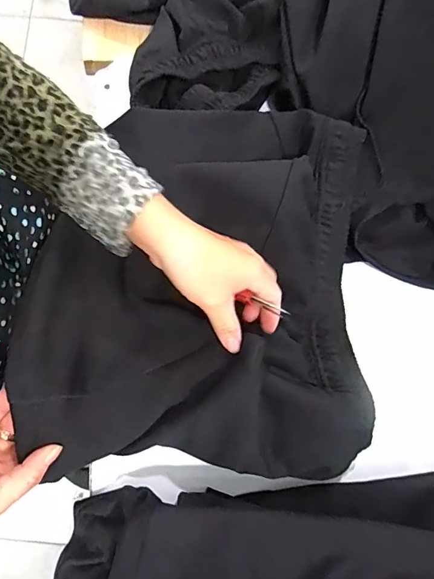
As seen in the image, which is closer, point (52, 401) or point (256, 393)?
point (52, 401)

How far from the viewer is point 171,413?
0.35 metres

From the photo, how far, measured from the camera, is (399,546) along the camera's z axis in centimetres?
32.7

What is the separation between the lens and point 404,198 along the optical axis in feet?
1.39

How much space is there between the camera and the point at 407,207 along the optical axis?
0.43m

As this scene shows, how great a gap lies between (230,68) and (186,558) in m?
0.45

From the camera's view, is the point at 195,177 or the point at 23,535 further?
the point at 23,535

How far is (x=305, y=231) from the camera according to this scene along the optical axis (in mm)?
386

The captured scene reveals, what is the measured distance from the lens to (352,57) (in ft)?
1.32

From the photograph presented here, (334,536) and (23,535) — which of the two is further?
(23,535)

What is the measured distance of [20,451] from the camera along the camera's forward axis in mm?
293

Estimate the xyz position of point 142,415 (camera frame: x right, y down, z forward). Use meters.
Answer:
(-0.068, 0.108, 0.345)

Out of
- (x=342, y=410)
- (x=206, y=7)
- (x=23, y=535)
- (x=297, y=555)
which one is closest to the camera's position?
(x=297, y=555)

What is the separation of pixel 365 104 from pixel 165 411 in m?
0.34

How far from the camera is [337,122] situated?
16.16 inches

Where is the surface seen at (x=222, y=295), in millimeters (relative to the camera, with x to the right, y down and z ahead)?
(1, 4, 329)

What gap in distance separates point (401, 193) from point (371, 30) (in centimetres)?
14.9

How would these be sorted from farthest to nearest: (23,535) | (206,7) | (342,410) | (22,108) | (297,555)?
(23,535) > (206,7) > (342,410) > (297,555) > (22,108)

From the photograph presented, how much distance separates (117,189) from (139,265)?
92 mm

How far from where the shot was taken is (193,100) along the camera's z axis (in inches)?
15.80

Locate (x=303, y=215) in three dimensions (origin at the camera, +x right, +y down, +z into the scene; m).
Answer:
(0.074, -0.068, 0.386)

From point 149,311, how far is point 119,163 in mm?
138

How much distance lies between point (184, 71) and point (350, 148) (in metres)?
0.18
